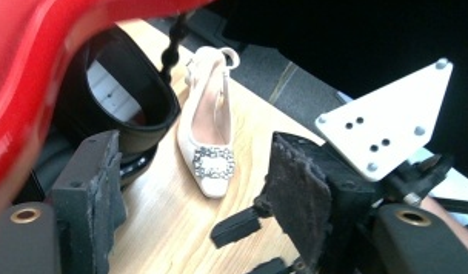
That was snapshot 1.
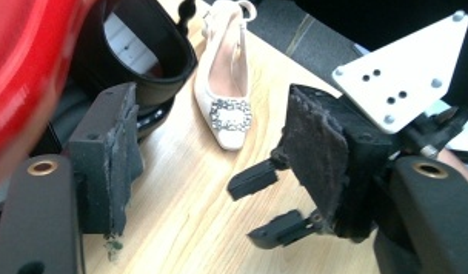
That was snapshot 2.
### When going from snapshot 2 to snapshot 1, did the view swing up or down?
up

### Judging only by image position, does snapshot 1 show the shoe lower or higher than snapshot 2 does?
lower

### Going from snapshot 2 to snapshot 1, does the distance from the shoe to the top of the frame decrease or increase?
increase

